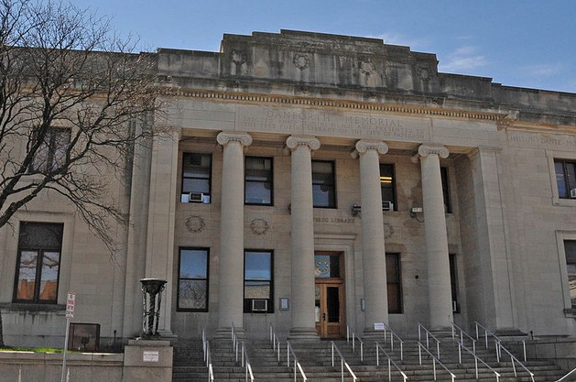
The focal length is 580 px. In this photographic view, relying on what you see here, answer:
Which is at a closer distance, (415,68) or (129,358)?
(129,358)

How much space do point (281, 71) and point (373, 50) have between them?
4388mm

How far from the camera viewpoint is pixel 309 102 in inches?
953

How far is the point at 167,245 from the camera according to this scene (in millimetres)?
21476

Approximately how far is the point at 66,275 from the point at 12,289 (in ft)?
6.54

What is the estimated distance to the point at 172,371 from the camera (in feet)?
55.5

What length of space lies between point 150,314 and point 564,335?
59.5 feet

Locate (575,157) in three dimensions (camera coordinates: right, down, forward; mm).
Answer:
(13537, -1593, 27724)

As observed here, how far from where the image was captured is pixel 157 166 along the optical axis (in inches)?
883

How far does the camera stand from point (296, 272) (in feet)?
72.6

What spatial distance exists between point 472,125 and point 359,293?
353 inches

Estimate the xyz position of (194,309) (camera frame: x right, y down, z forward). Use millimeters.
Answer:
(-3757, 4749, 22982)

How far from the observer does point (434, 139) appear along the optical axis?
82.7ft

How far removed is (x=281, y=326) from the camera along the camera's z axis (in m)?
23.5

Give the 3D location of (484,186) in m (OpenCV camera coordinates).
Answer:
(8.48, -0.19, 25.20)

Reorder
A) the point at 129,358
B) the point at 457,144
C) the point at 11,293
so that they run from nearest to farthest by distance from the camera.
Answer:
the point at 129,358 < the point at 11,293 < the point at 457,144

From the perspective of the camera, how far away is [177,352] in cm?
1989

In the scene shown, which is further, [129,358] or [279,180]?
[279,180]

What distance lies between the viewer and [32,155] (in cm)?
1753

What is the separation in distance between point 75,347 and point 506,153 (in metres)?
19.8

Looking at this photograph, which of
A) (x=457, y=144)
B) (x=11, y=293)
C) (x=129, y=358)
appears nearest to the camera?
(x=129, y=358)

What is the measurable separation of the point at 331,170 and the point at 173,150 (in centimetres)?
753
